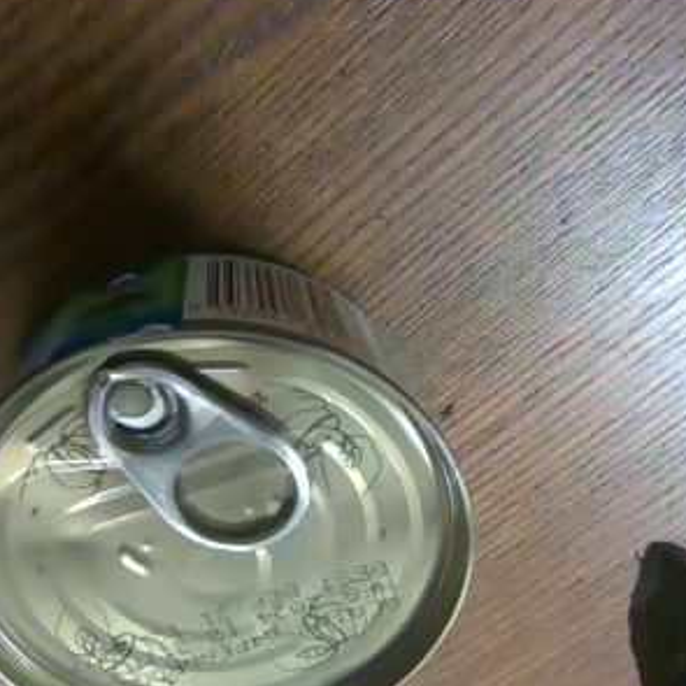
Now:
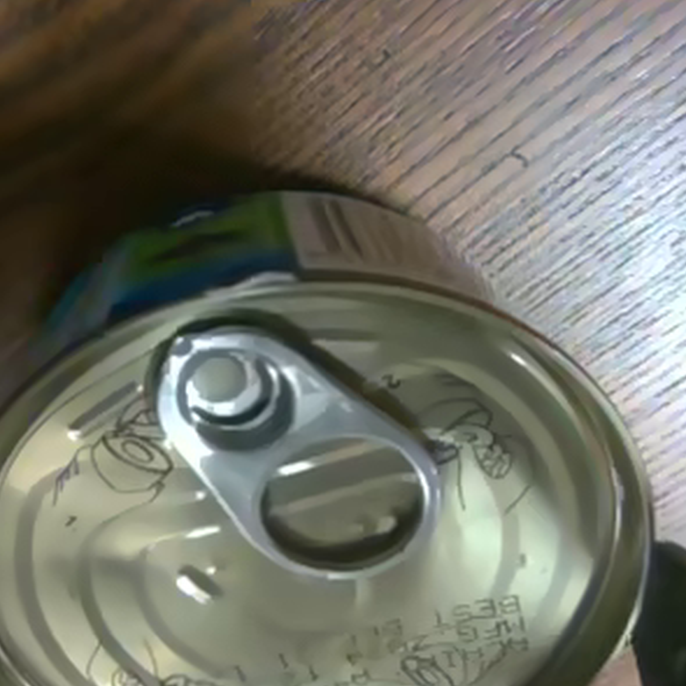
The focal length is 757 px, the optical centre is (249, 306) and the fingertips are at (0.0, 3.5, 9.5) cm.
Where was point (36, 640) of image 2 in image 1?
[16, 609]
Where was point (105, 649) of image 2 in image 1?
[68, 614]
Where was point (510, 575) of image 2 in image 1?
[375, 545]
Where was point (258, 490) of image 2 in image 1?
[170, 483]
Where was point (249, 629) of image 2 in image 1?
[179, 593]
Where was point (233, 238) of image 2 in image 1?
[143, 296]
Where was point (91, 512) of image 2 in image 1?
[50, 504]
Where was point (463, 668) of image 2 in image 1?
[351, 623]
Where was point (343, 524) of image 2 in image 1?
[240, 507]
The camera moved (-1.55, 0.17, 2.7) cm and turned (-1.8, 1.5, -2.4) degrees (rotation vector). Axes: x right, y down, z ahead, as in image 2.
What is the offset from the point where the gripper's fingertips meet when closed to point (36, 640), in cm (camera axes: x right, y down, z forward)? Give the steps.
In image 1: (16, 609)
Lens distortion: small
Corrected for the turn = (16, 609) rotated by (1.8, -1.5, 2.4) degrees = (-15, 574)
Shift in y = 574 − 640 = -66 px
Pixels from centre = 574 − 306 = 268 px
Depth = (focal length × move down − pixels from centre × move ahead) / shift = (757 × 0.17 − 268 × 2.7) / (-66) = (128.69 − 723.6) / (-66) = -594.91 / (-66) = 9.0 cm
Right of the camera = (x − centre x) × depth / focal length = (36 − 249) × 9.0 / 757 = -2.5 cm
Down from the camera = (y − centre y) × depth / focal length = (640 − 306) × 9.0 / 757 = 4.0 cm
From the fingertips = (right, down, depth) − fingertips = (-2.5, 4.0, 9.0) − (0.0, 3.5, 9.5) = (-2.5, 0.5, -0.5) cm
Would closing now pinch that exact spot? maybe
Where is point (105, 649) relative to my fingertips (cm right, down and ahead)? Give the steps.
In image 1: (68, 614)
Lens distortion: small
Corrected for the turn = (68, 614) rotated by (1.8, -1.5, 2.4) degrees = (37, 580)
Shift in y = 580 − 649 = -69 px
Pixels from centre = 580 − 306 = 274 px
Depth = (focal length × move down − pixels from centre × move ahead) / shift = (757 × 0.17 − 274 × 2.7) / (-69) = (128.69 − 739.8) / (-69) = -611.11 / (-69) = 8.9 cm
Right of the camera = (x − centre x) × depth / focal length = (105 − 249) × 8.9 / 757 = -1.7 cm
Down from the camera = (y − centre y) × depth / focal length = (649 − 306) × 8.9 / 757 = 4.0 cm
From the fingertips = (right, down, depth) − fingertips = (-1.7, 4.0, 8.9) − (0.0, 3.5, 9.5) = (-1.7, 0.5, -0.6) cm
Would closing now pinch that exact spot? yes
